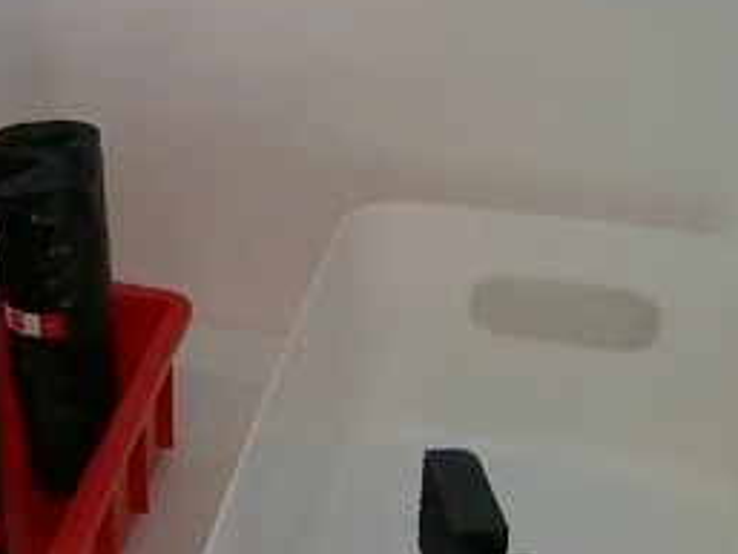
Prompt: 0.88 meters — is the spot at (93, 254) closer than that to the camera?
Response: Yes.

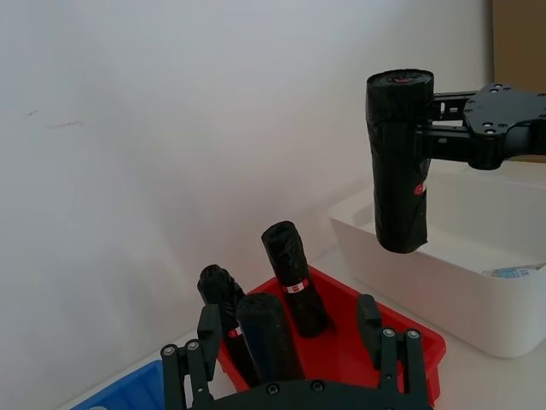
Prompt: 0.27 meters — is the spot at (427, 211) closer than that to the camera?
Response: No.

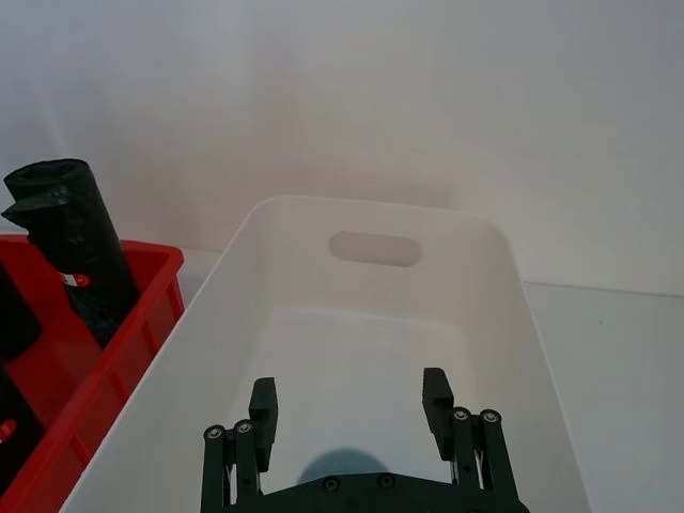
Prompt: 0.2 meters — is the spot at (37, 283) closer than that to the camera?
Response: No.

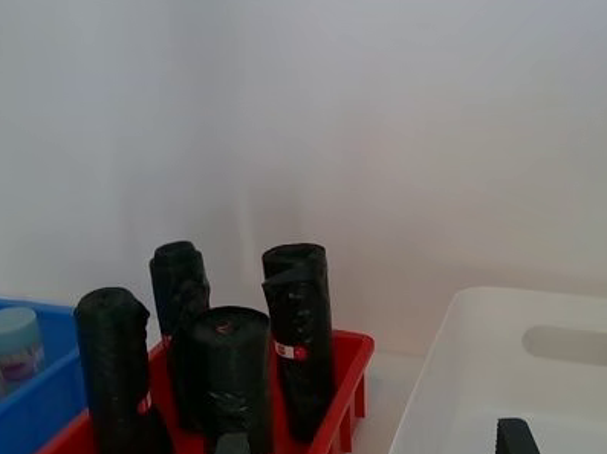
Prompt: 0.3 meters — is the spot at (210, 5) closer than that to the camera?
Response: No.

